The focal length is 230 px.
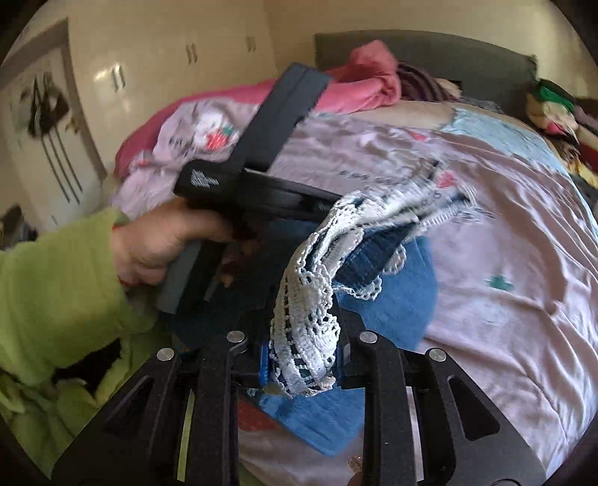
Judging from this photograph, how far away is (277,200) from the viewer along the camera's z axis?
11.8cm

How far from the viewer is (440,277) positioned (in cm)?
19.7

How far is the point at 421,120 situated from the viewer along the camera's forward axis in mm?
694

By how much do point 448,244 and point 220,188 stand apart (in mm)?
249

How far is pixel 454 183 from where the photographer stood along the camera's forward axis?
324 mm

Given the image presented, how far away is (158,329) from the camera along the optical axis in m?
0.226

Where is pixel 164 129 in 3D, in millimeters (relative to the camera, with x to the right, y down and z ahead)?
(-416, -339, 568)

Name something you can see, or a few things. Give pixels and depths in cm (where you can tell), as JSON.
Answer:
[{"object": "pink blanket", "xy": [358, 81]}, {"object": "blue cloth", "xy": [396, 300], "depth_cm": 18.0}, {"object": "lace hem", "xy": [305, 310]}]

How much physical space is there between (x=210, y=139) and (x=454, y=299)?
666mm

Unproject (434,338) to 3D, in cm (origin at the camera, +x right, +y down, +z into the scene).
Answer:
(11.3, 8.3, 15.4)

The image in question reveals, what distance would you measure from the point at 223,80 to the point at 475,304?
275.4 cm

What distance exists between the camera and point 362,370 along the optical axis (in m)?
0.066

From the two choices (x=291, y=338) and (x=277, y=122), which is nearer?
(x=291, y=338)

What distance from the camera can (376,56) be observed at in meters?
0.886

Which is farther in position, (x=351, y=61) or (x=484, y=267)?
(x=351, y=61)

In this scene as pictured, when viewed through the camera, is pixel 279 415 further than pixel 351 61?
No

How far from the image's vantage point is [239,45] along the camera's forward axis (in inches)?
74.03

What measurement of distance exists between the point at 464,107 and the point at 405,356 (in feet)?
5.248
